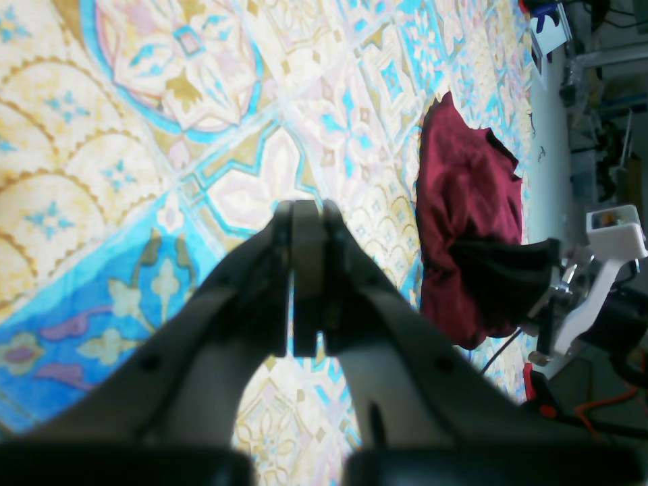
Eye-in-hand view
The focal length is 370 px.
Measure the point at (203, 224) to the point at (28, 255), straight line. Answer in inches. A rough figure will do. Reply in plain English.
Just about 3 in.
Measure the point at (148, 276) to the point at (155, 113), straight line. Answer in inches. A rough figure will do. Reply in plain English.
Just about 3 in.
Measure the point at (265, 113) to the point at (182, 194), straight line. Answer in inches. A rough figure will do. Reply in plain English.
Just about 3 in.
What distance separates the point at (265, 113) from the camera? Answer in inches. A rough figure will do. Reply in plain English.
Close to 8 in.
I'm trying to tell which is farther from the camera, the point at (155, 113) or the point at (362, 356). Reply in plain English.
Farther: the point at (155, 113)
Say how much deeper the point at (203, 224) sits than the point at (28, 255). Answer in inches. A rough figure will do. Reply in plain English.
Roughly 2 in farther from the camera.
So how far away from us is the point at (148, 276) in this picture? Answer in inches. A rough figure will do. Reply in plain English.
That's 6 in.
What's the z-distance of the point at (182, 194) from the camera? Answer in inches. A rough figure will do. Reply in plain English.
Around 6 in.
